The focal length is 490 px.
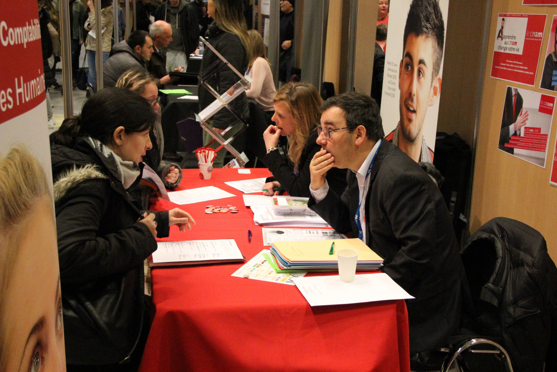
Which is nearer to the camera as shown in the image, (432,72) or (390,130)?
(432,72)

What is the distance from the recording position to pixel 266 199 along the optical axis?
2.47 metres

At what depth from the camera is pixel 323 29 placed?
5742mm

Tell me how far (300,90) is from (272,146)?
1.16ft

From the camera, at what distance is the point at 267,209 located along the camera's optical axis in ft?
7.43

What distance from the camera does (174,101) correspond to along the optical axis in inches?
205

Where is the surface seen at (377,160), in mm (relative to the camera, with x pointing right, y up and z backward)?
(387, 98, -1916)

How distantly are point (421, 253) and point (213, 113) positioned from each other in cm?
271

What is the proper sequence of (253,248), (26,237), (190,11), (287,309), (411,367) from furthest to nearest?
(190,11)
(411,367)
(253,248)
(287,309)
(26,237)

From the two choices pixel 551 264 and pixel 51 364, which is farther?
pixel 551 264

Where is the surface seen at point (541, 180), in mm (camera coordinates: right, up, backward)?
(1287, 25, -2404)

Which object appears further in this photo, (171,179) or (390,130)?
(390,130)

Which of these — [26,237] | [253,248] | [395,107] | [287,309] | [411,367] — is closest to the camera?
[26,237]

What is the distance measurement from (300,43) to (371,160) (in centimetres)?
512

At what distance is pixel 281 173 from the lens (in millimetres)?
2562

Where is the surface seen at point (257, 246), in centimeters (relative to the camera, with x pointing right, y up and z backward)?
(-8, -23, -186)

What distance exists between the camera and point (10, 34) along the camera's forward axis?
52 cm

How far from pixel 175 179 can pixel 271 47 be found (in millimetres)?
4387

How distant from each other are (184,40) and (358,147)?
230 inches

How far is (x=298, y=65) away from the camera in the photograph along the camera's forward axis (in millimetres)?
6836

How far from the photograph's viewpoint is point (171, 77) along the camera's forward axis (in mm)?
6422

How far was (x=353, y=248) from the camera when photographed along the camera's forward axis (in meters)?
1.72

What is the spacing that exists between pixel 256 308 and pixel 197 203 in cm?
108
